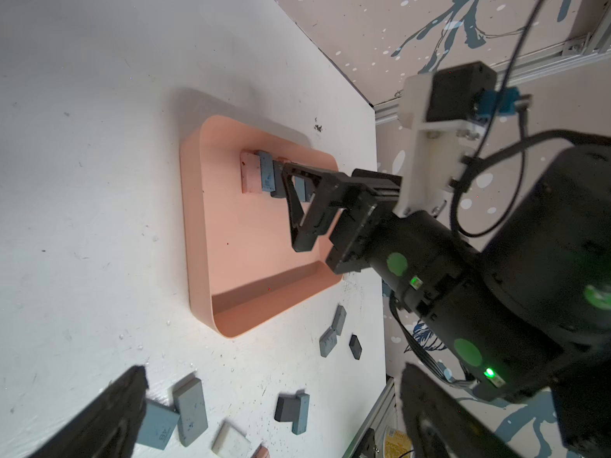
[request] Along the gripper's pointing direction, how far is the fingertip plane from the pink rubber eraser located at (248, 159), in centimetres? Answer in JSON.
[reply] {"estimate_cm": 24.2}
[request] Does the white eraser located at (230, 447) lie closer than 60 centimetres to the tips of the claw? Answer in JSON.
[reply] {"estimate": true}
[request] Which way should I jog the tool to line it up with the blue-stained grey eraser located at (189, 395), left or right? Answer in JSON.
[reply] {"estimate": "left"}
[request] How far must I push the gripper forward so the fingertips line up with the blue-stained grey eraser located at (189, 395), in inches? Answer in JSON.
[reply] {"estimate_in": 3.2}
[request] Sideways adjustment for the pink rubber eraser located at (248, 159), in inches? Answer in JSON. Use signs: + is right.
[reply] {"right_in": -1.0}
